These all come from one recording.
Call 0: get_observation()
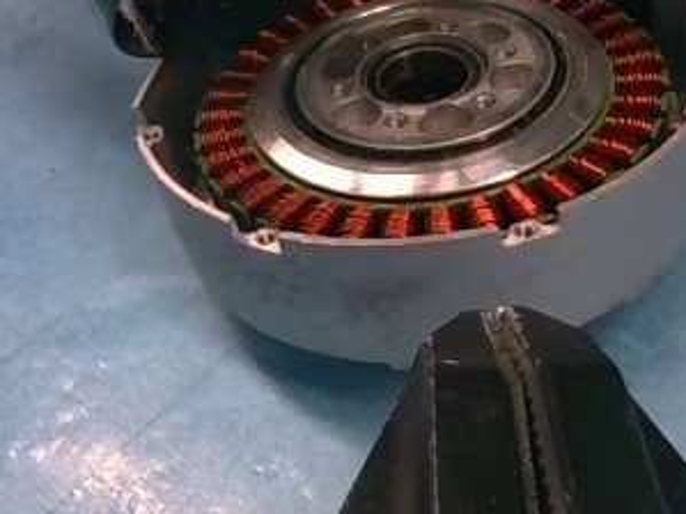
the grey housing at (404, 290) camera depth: 0.128 m.
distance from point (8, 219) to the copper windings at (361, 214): 0.092 m.
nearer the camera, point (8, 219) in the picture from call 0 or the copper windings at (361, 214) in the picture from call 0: The copper windings at (361, 214) in the picture from call 0.
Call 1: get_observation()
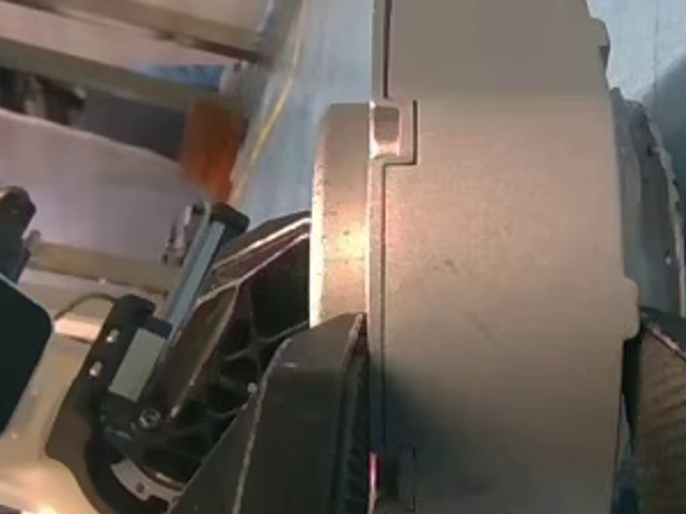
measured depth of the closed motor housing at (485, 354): 0.092 m.
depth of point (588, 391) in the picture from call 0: 0.076 m.
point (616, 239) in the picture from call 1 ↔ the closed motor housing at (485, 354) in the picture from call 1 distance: 0.018 m.
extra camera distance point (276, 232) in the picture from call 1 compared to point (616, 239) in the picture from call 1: 0.067 m.
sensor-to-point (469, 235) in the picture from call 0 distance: 0.122 m.
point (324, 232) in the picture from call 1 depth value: 0.105 m.
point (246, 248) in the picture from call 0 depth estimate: 0.135 m.
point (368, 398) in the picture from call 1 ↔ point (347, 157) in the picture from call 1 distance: 0.030 m.
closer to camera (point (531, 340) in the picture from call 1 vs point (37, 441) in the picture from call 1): Point (531, 340) in the picture from call 1.
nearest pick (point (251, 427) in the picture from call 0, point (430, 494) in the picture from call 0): Point (430, 494) in the picture from call 0.
